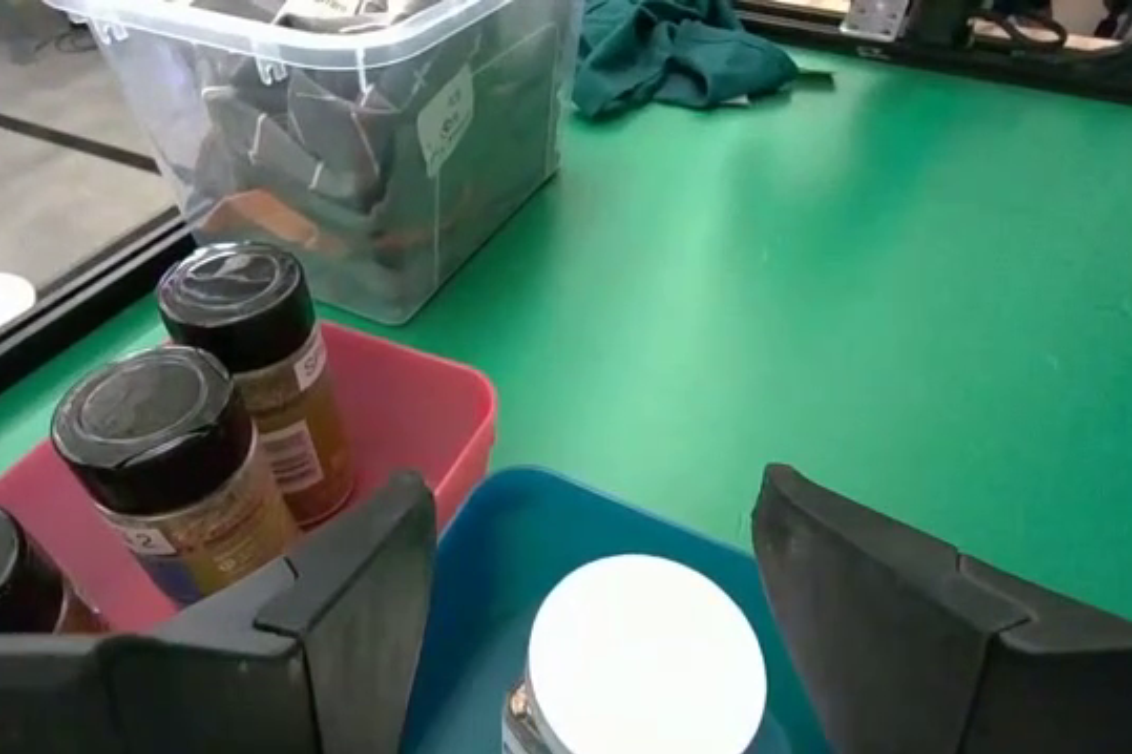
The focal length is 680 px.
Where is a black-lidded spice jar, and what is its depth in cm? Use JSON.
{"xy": [236, 303], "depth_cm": 20.6}
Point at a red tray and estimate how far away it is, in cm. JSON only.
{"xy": [412, 398], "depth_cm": 25.6}
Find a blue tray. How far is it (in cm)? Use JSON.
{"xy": [534, 526], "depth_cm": 22.0}
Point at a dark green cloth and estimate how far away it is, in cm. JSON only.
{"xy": [671, 51], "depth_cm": 57.9}
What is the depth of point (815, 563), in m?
0.085
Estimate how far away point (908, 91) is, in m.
0.593
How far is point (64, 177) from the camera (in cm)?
211.6
